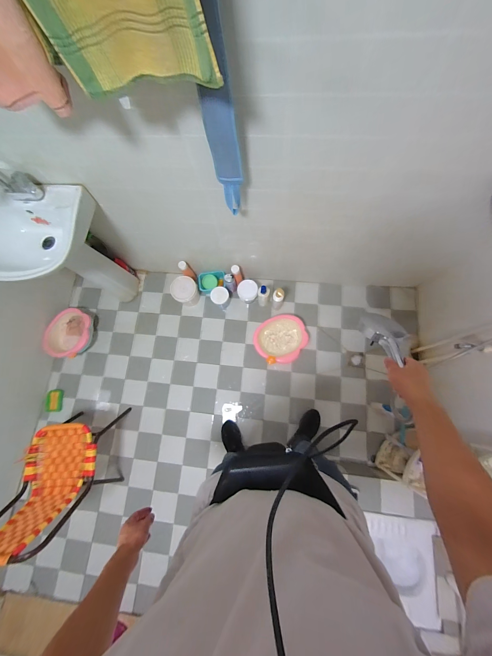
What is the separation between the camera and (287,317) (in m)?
1.583

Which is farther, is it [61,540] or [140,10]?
[61,540]

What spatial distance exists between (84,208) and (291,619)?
4.206 ft

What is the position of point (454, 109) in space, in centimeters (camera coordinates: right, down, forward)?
(76.1, -79.8, 87.7)

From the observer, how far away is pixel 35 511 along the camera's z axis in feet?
3.477

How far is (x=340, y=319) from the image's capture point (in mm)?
1660

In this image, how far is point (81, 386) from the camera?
1.603m

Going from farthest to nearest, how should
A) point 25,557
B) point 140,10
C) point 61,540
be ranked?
point 61,540
point 25,557
point 140,10

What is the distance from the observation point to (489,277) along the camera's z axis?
1.030m

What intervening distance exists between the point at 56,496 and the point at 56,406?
619 mm

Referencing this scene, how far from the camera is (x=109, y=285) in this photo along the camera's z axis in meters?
1.641

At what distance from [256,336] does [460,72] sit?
1355 mm

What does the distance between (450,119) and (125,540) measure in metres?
1.686

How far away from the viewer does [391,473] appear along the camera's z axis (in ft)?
3.980

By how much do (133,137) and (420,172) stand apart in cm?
115.9

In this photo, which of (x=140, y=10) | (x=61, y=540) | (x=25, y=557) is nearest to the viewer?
(x=140, y=10)

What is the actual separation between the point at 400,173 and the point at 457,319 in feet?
2.522

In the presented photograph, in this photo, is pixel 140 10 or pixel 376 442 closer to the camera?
pixel 140 10

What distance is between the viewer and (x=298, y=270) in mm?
1586

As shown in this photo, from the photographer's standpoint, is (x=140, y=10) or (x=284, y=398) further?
(x=284, y=398)

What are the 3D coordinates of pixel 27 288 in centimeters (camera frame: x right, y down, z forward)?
(-127.6, -23.3, 140.5)

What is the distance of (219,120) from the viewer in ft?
1.947

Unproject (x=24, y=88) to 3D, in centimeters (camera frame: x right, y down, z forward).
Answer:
(-50.5, -54.6, 54.7)
